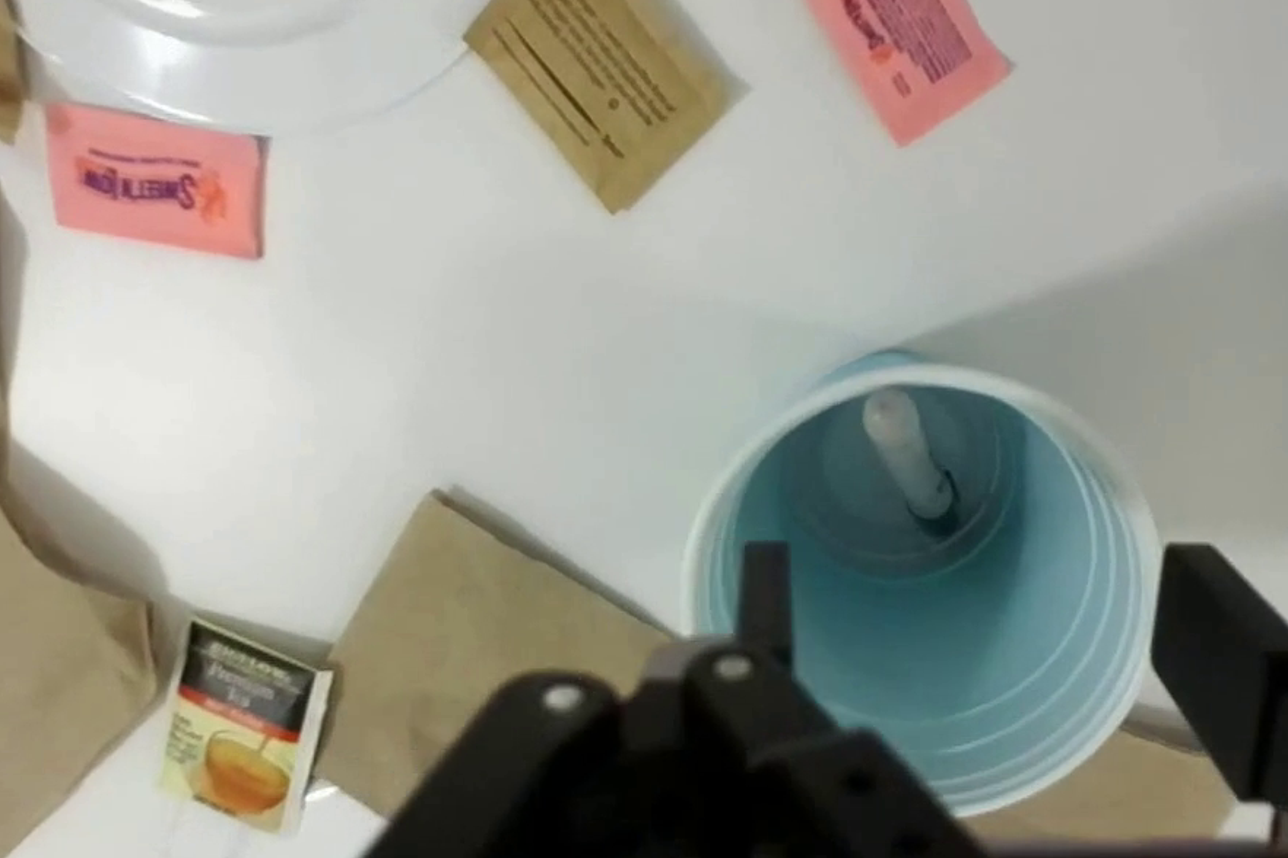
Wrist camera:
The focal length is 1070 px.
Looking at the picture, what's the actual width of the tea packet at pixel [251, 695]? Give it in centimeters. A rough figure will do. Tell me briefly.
About 5 cm.

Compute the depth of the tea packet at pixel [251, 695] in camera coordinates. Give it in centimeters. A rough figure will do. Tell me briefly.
Approximately 34 cm.

